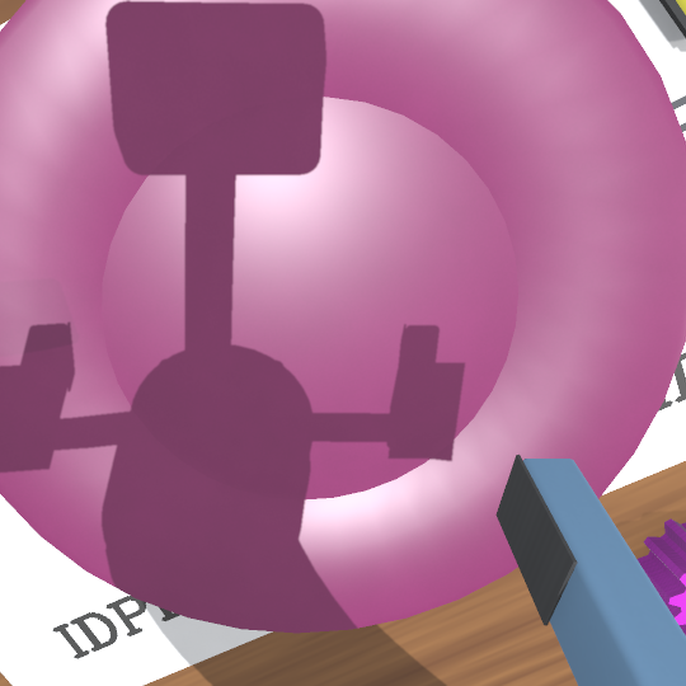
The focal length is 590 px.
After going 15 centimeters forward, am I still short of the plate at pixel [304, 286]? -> No.
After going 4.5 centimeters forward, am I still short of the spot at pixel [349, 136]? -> Yes.
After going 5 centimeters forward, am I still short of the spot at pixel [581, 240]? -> Yes.
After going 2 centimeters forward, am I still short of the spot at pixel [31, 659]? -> Yes.
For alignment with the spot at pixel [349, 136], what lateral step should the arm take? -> 3.0 centimeters to the right.
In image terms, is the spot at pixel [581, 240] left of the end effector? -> No.
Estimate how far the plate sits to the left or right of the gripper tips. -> 1.7 centimeters to the right.
